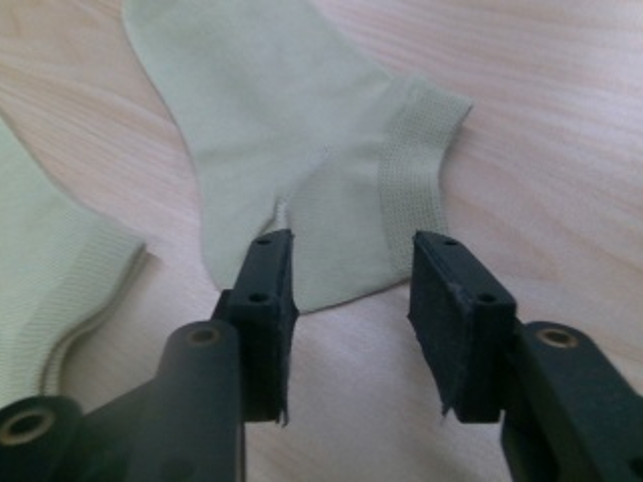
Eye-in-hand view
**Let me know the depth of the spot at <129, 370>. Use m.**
about 0.119 metres

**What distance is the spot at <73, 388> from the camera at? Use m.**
about 0.117 metres

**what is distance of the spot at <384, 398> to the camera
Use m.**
about 0.112 metres

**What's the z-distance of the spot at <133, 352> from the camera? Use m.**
about 0.121 metres

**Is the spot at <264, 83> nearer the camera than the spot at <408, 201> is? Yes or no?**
no

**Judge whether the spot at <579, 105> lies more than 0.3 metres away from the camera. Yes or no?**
no

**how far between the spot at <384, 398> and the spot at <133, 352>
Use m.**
about 0.070 metres

